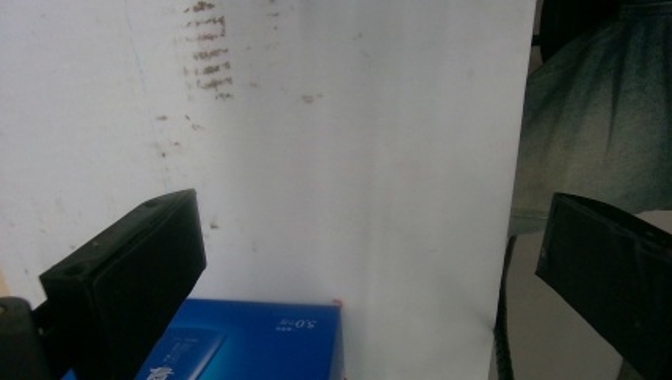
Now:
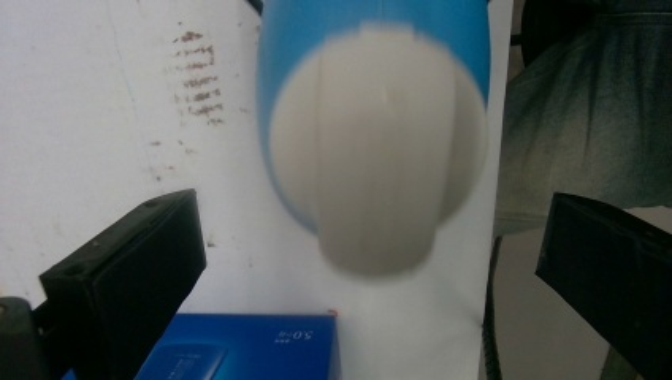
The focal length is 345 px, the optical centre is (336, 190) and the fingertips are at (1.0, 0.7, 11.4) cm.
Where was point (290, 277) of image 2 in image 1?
[295, 264]
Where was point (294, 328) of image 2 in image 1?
[296, 317]
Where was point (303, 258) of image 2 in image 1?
[309, 244]
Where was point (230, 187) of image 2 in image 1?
[236, 166]
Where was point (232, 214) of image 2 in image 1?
[237, 195]
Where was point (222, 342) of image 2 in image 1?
[221, 328]
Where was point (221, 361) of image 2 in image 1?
[218, 346]
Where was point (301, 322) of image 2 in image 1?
[305, 311]
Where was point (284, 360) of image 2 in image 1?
[284, 348]
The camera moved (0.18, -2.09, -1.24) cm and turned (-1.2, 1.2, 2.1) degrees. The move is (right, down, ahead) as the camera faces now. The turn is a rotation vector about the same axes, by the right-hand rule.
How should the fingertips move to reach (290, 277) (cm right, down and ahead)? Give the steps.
Match in image 1: (295, 264)
Lens distortion: small
Without the rotation = (295, 264) rotated by (1.2, -1.2, -2.1) degrees = (290, 258)
Parallax in y = 258 - 277 = -19 px
Pixels from centre = 258 - 190 = 68 px
Depth = (focal length · move down - pixels from centre · move ahead) / parallax = (345 · (-2.09) - 68 · (-1.24)) / (-19) = (-721.05 - (-84.32)) / (-19) = -636.73 / (-19) = 33.5 cm
Right of the camera = (x - centre x) · depth / focal length = (290 - 336) · 33.5 / 345 = -4.5 cm
Down from the camera = (y - centre y) · depth / focal length = (277 - 190) · 33.5 / 345 = 8.4 cm
Offset = (right, down, depth) - fingertips = (-4.5, 8.4, 33.5) - (1.0, 0.7, 11.4) = (-5.5, 7.7, 22.1) cm
Between the fingers? no
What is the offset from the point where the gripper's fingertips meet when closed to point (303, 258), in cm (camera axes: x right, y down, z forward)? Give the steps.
Match in image 1: (309, 244)
Lens distortion: small
Without the rotation = (309, 244) rotated by (1.2, -1.2, -2.1) degrees = (304, 238)
Parallax in y = 238 - 258 = -20 px
Pixels from centre = 238 - 190 = 48 px
Depth = (focal length · move down - pixels from centre · move ahead) / parallax = (345 · (-2.09) - 48 · (-1.24)) / (-20) = (-721.05 - (-59.52)) / (-20) = -661.53 / (-20) = 33.1 cm
Right of the camera = (x - centre x) · depth / focal length = (303 - 336) · 33.1 / 345 = -3.2 cm
Down from the camera = (y - centre y) · depth / focal length = (258 - 190) · 33.1 / 345 = 6.5 cm
Offset = (right, down, depth) - fingertips = (-3.2, 6.5, 33.1) - (1.0, 0.7, 11.4) = (-4.2, 5.8, 21.7) cm
Between the fingers? no
